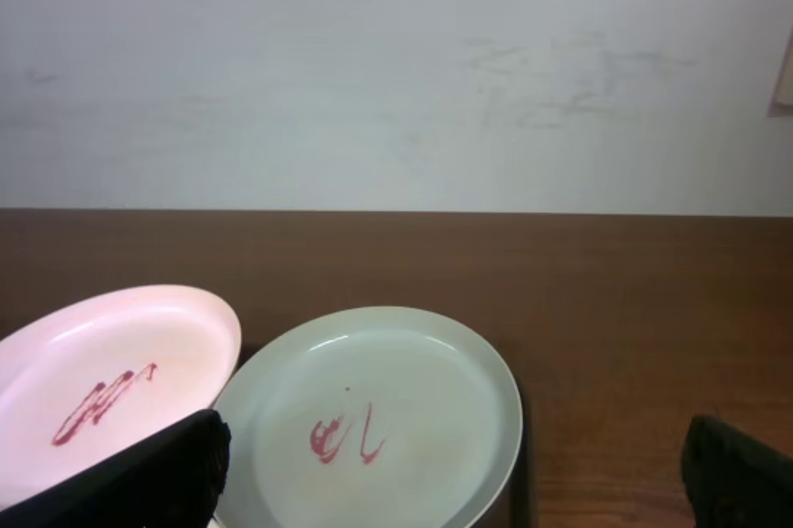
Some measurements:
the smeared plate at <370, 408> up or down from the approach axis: down
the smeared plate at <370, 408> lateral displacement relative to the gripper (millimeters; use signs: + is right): -56
